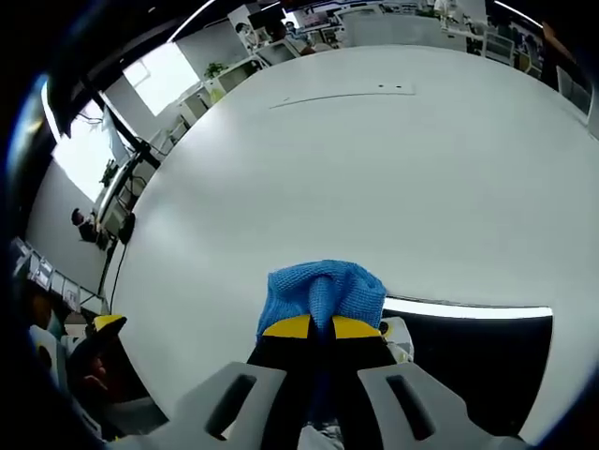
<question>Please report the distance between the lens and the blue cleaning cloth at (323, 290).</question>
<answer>Around 0.106 meters.</answer>
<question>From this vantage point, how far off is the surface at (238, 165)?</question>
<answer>Around 0.280 meters.</answer>
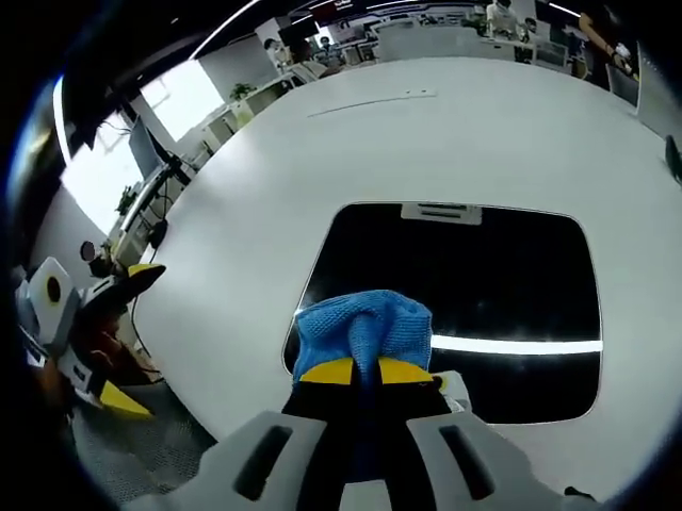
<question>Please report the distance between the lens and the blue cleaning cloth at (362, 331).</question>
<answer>Around 0.106 meters.</answer>
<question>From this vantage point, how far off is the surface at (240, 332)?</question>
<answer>Around 0.179 meters.</answer>
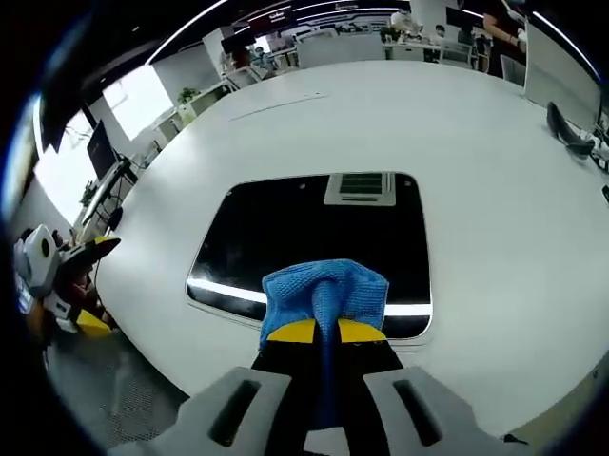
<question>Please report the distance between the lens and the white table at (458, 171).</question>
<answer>Around 0.181 meters.</answer>
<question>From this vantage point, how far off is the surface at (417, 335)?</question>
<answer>Around 0.106 meters.</answer>
